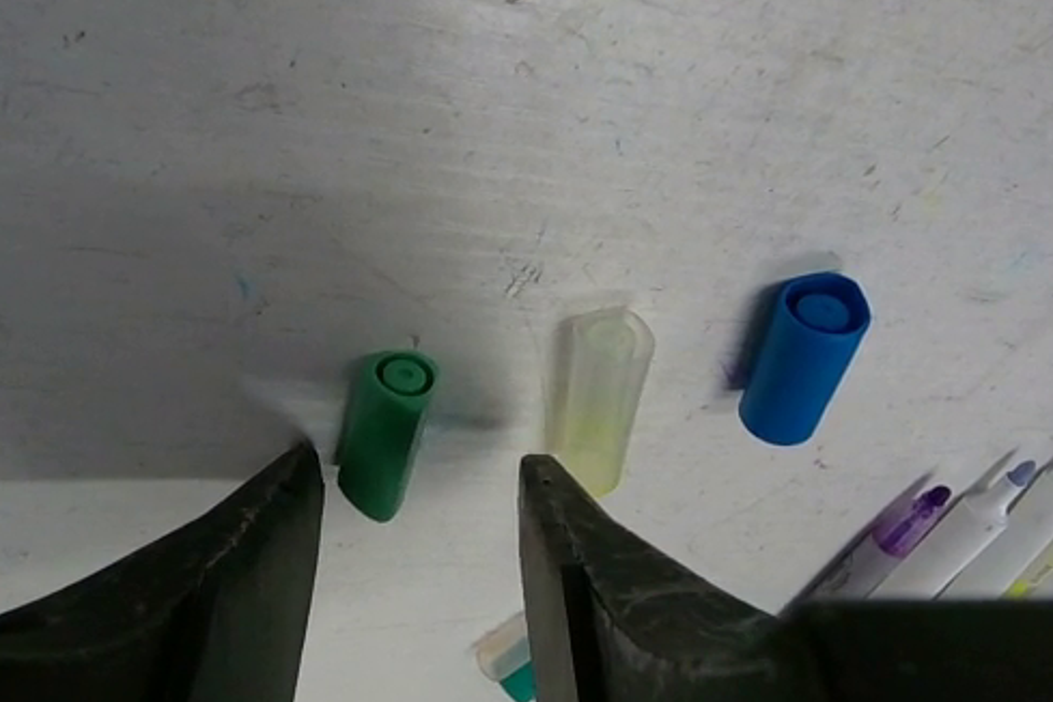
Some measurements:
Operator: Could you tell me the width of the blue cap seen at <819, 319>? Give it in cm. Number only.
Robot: 1.5
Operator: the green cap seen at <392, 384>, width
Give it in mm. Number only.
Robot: 12
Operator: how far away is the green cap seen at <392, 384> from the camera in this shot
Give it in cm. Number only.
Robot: 13.1
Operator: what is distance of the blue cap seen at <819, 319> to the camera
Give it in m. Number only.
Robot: 0.142
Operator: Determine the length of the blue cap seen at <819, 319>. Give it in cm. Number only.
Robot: 3.3
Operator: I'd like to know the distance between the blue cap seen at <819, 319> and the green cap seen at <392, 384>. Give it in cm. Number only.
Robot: 7.3
